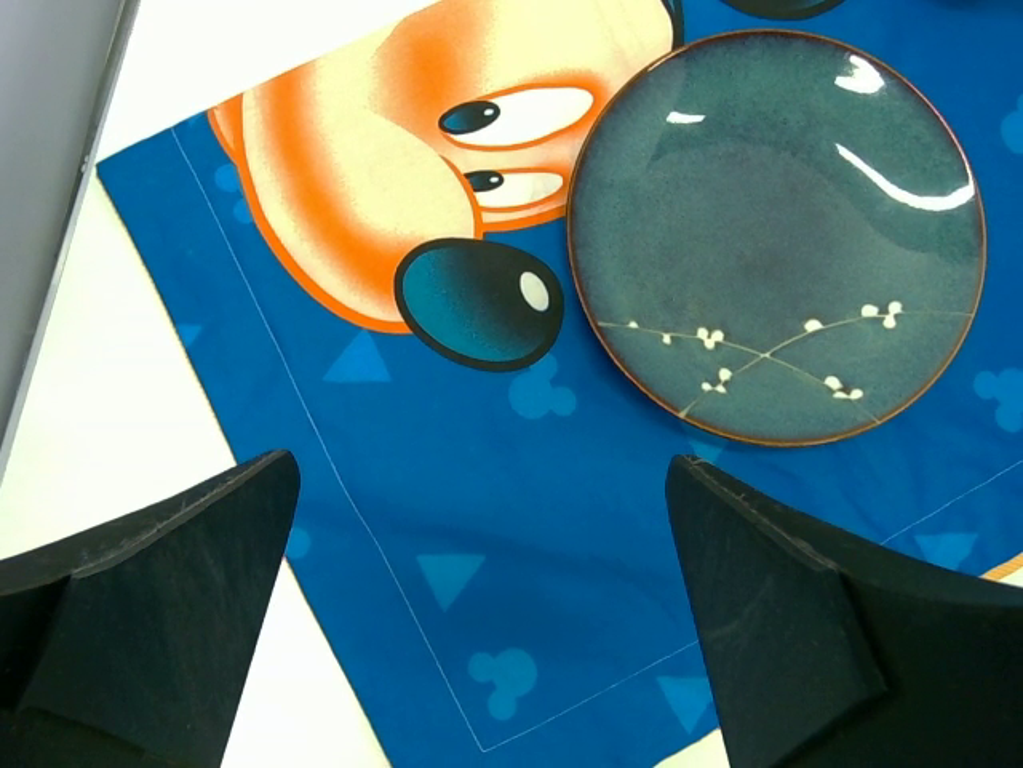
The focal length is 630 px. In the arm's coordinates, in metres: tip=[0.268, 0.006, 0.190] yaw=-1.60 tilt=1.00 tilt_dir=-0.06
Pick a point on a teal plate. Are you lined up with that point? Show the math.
Teal plate: at (776, 215)
Where the gripper would land if it went straight down: (475, 465)
Offset right in the picture ~ 0.157 m
Offset up in the picture ~ 0.134 m
Picture right, in the arm's axes = (cos(yaw), sin(yaw)) = (cos(-1.60), sin(-1.60)) = (-0.029, -1.000)
Picture up, in the arm's axes = (-sin(yaw), cos(yaw)) = (1.000, -0.029)
Move = offset right * picture right + offset up * picture up = 0.157 * (-0.029, -1.000) + 0.134 * (1.000, -0.029) = (0.129, -0.161) m
New position = tip + move = (0.268, 0.006) + (0.129, -0.161) = (0.397, -0.155) m
Length of the move = sqrt(0.129**2 + (-0.161)**2) = 0.206 m
Lined up (within 0.02 m)? 0.206 >= 0.02, so no
